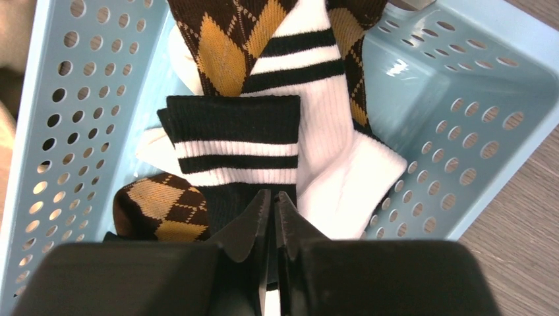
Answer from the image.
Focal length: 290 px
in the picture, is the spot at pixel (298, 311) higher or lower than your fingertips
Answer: lower
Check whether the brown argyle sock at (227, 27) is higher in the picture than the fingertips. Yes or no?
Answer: yes
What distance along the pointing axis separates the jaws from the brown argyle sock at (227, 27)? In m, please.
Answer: 0.077 meters
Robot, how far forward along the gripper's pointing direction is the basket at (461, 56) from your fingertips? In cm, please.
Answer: 4.3 centimeters
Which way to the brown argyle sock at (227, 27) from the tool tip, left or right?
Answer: left
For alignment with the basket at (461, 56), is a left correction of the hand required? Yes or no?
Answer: no
